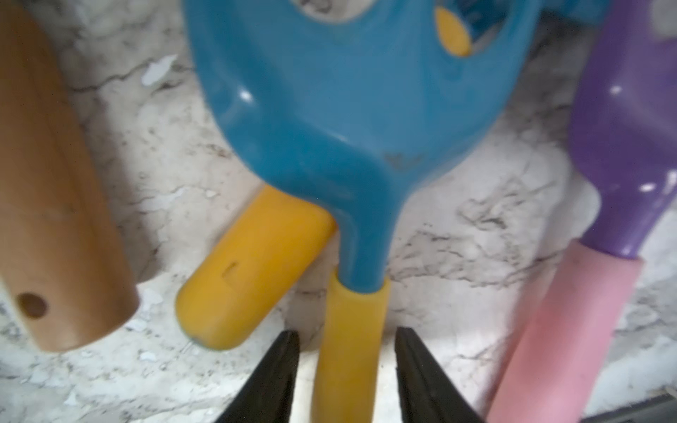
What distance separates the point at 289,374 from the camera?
0.264 ft

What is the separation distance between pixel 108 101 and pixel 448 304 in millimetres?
131

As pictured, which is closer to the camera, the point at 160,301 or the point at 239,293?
the point at 239,293

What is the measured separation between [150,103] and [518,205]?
4.86 inches

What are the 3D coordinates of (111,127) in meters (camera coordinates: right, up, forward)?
(-0.068, 0.023, 0.070)

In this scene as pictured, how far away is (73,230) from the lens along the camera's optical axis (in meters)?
0.060

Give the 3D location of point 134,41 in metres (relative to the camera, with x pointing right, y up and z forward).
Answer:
(-0.056, 0.043, 0.064)

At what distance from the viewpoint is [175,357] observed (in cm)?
9.5

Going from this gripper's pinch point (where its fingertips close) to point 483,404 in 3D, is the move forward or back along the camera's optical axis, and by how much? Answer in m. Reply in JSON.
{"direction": "forward", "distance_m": 0.019}

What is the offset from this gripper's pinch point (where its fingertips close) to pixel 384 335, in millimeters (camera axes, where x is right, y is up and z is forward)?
(14, 3, 4)

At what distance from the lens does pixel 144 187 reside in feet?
0.247

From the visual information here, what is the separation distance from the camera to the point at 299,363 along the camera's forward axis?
0.327 ft

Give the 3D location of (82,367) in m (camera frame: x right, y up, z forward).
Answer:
(-0.102, -0.058, 0.094)

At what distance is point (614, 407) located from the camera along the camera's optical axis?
0.383 ft

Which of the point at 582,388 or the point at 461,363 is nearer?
the point at 582,388

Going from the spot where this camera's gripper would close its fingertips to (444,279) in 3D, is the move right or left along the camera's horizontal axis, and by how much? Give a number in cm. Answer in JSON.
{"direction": "right", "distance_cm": 3.6}

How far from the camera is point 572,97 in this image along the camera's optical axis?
2.92 inches

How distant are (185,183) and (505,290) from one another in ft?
0.407

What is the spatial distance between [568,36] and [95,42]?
0.133m

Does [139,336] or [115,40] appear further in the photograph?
[139,336]

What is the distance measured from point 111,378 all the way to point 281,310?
0.075 metres

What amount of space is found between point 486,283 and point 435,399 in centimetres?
5.1

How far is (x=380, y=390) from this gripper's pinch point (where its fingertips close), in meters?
0.030

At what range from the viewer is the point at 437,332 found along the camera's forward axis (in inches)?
3.92

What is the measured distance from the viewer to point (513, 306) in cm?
9.8
